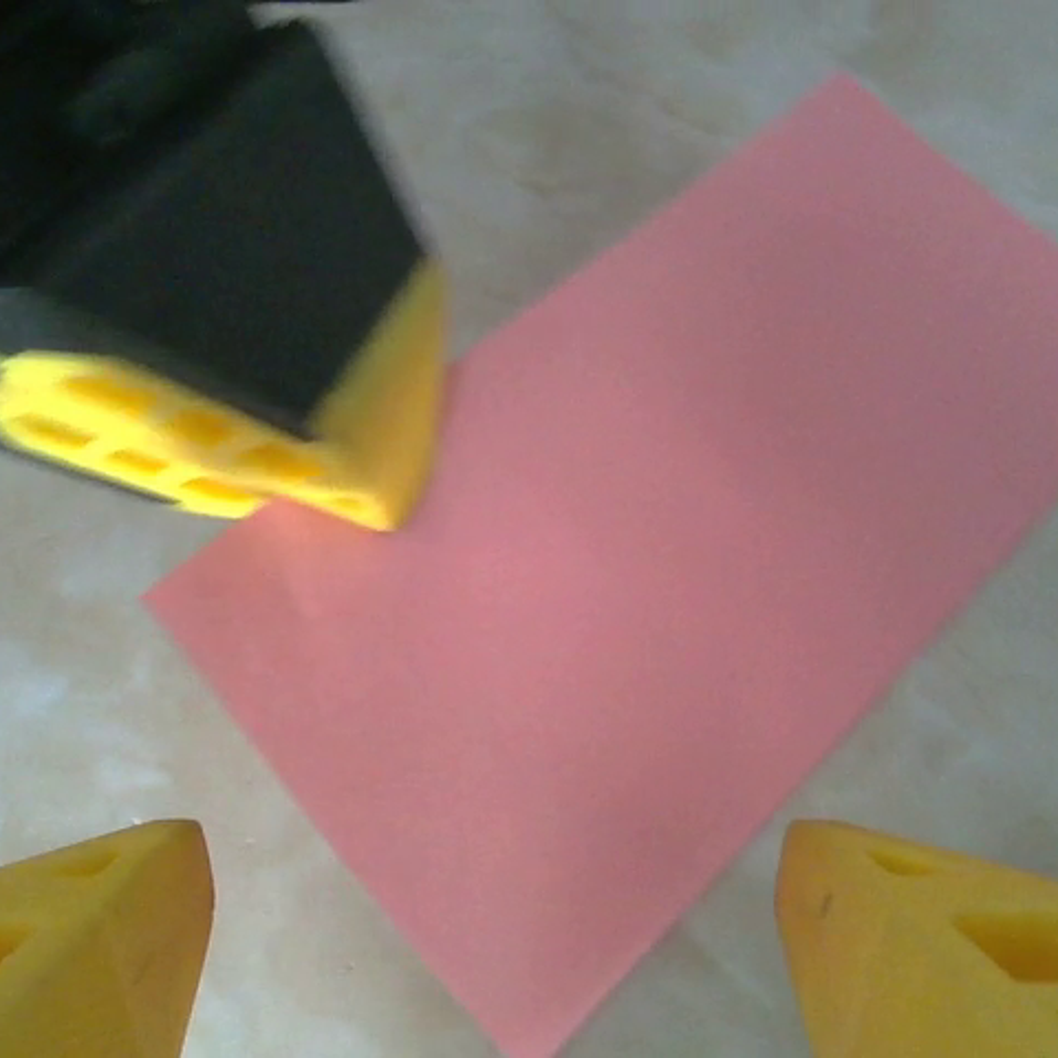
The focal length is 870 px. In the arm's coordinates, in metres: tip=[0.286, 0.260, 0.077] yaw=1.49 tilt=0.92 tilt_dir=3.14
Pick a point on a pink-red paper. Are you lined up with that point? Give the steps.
Pink-red paper: at (743, 461)
Where the gripper would land if it went straight down: (533, 908)
Gap right in the image ~ 0.047 m
Gap up in the image ~ 0.088 m
Image right, in the arm's axes = (cos(yaw), sin(yaw)) = (cos(1.49), sin(1.49)) = (0.081, 0.997)
Image up, in the arm's axes = (-sin(yaw), cos(yaw)) = (-0.997, 0.081)
Move = gap right * image right + gap up * image up = 0.047 * (0.081, 0.997) + 0.088 * (-0.997, 0.081) = (-0.084, 0.054) m
Goal = tip + move = (0.286, 0.260) + (-0.084, 0.054) = (0.202, 0.314) m
Distance to move = sqrt((-0.084)**2 + 0.054**2) = 0.100 m
Lined up (within 0.02 m)? 0.100 >= 0.02, so no
